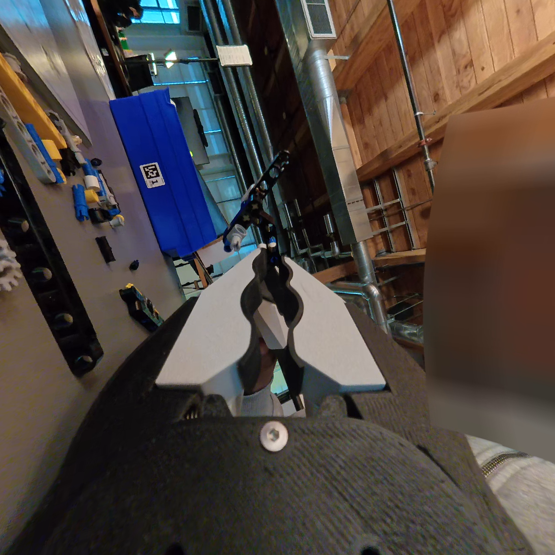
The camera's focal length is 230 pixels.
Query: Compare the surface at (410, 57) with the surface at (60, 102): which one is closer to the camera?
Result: The surface at (60, 102).
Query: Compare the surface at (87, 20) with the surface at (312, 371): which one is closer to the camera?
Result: The surface at (312, 371).
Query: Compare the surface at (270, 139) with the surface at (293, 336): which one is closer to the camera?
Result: The surface at (293, 336).
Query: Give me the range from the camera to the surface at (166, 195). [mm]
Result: About 419 mm.
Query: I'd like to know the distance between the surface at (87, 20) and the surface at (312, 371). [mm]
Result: About 850 mm.
